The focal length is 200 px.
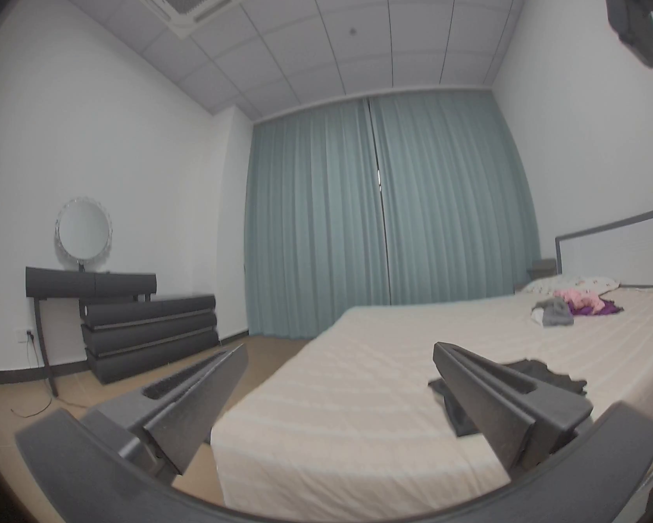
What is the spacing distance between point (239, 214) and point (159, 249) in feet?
3.221

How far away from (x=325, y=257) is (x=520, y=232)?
205.9 cm

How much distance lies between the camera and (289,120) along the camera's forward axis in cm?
234.5

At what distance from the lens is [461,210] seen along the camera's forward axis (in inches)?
67.04

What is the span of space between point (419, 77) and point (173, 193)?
305.7 cm

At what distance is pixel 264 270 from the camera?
7.487 feet

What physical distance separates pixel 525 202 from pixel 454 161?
35.53 inches

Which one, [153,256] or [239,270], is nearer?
[153,256]

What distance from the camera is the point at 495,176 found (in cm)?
158.7

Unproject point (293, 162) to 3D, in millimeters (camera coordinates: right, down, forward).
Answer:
(-417, -1187, 2274)

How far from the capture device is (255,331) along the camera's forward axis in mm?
2285

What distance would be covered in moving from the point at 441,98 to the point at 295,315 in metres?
3.092

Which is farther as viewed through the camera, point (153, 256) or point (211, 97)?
point (211, 97)

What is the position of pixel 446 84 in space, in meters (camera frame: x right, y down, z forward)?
(1.450, -2.170, 1.694)

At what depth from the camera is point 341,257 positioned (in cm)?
202.8

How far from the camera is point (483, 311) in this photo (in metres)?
0.996

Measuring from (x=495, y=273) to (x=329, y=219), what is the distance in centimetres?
177.9

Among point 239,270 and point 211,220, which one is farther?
point 239,270

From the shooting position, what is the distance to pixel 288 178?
2274 mm

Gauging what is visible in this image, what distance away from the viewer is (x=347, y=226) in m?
2.025

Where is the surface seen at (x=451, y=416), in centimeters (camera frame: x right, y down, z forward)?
(21.9, 28.7, 27.5)
